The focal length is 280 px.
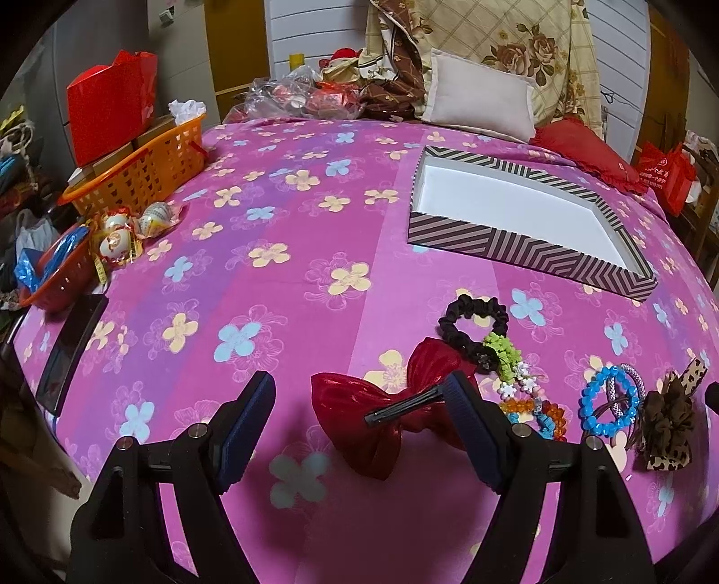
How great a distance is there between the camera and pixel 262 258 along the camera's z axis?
0.259 m

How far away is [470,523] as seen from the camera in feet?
0.363

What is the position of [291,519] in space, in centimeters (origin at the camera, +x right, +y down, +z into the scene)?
(-3.9, 12.3, 11.6)

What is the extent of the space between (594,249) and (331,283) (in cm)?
34.8

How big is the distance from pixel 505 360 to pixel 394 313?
91 millimetres

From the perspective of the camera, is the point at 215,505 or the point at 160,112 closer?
the point at 215,505

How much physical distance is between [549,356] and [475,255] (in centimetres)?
12.2

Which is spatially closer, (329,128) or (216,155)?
(216,155)

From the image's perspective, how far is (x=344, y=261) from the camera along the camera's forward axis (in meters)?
0.252

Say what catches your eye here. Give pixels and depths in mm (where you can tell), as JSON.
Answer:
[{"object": "orange basket", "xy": [139, 166], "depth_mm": 296}, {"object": "blue bead bracelet", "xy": [607, 402]}, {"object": "dark phone", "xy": [72, 346]}, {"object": "red bag", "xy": [113, 103]}, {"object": "black scrunchie", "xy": [472, 324], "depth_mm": 203}, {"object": "leopard bow scrunchie", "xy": [665, 418]}]

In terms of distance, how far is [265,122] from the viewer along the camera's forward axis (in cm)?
65.8

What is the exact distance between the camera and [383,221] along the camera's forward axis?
0.966 feet

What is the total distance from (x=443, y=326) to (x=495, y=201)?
0.809 ft

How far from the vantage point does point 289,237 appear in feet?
0.921

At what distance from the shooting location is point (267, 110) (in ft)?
2.201

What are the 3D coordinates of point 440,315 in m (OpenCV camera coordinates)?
(0.063, 0.011, 0.210)

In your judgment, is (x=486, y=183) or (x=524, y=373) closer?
(x=524, y=373)

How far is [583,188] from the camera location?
0.326 metres
